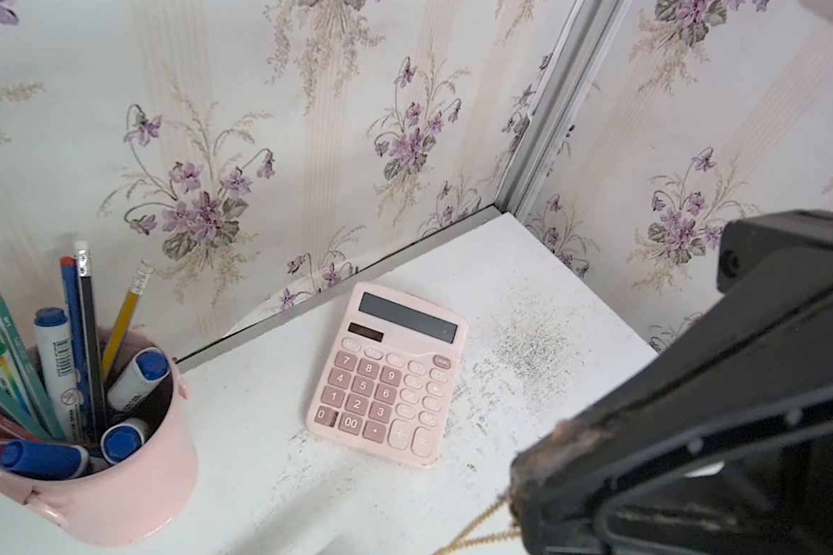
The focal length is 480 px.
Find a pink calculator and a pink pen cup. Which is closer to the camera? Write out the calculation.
Pink calculator: pixel (389, 370), depth ≈ 44.3 cm
Pink pen cup: pixel (113, 506), depth ≈ 28.1 cm
Depths: 28.1 < 44.3
Closer to the camera: pink pen cup
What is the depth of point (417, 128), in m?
0.479
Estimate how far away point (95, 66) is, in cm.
25.6
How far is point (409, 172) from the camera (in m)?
0.514
